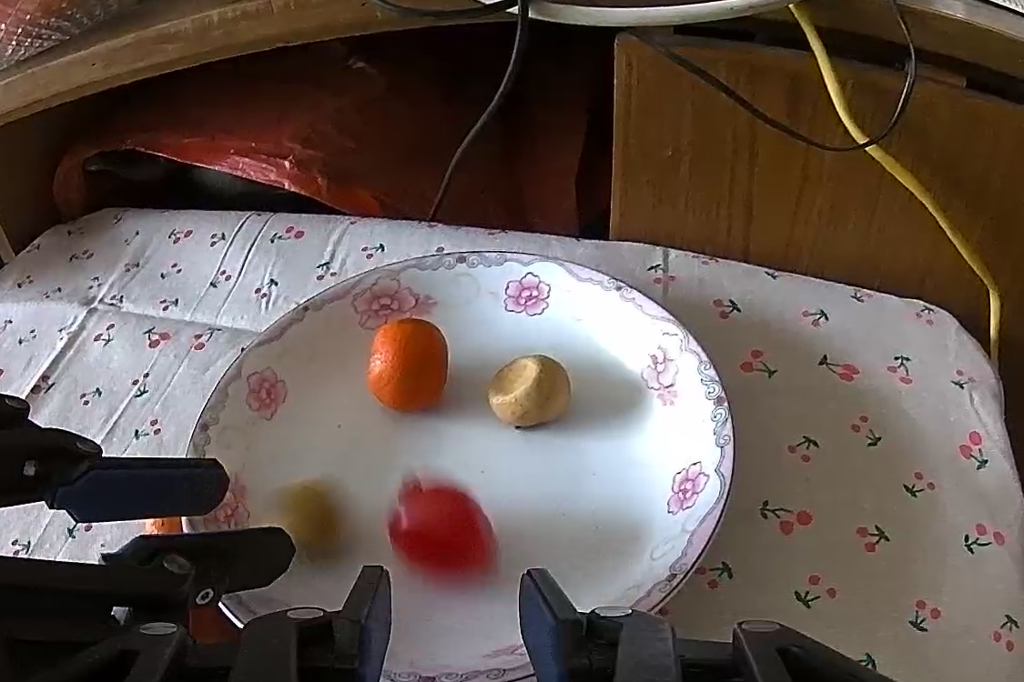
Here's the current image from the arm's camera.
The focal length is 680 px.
Operator: The orange at [408, 347] width?
1) 2.3 inches
2) 1.1 inches
Robot: 2
Operator: Between the orange at [408, 347] and the red fruit at [439, 527], what's closest to the camera?
1) the orange
2) the red fruit
Robot: 2
Operator: What distance separates the white flowered plate at [611, 495] from the camera?
1) 8.6 inches
2) 5.5 inches
Robot: 1
